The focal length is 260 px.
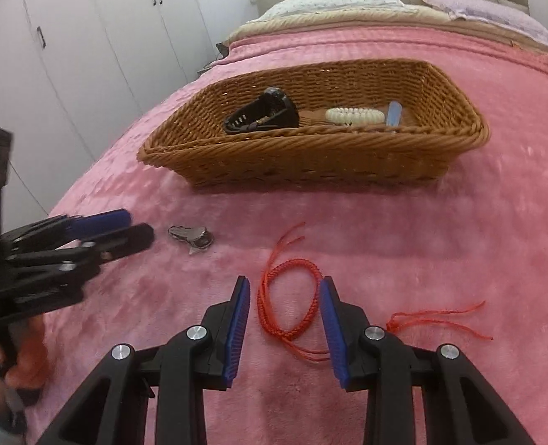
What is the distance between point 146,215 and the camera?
237 mm

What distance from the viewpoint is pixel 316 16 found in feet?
2.60

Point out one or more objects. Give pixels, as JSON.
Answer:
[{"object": "bed", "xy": [515, 224]}, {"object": "basket", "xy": [312, 153]}]

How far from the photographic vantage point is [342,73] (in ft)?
0.83

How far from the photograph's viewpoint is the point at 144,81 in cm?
118.3

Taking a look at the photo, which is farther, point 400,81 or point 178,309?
point 400,81

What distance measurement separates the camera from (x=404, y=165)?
0.15m

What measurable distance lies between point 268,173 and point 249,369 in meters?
0.14

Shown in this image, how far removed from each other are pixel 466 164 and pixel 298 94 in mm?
205

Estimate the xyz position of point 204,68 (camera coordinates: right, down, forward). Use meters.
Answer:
(-0.518, -1.119, 1.566)

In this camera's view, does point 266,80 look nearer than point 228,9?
Yes

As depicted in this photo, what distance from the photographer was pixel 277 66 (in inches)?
22.02

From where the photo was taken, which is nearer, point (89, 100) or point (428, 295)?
point (428, 295)

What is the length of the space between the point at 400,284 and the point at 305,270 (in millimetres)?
57

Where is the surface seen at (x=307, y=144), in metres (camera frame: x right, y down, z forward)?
(0.019, -0.046, 0.144)

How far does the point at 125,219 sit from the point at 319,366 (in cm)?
18.9

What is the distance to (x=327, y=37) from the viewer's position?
2.358 feet

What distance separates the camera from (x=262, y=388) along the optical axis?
110 millimetres
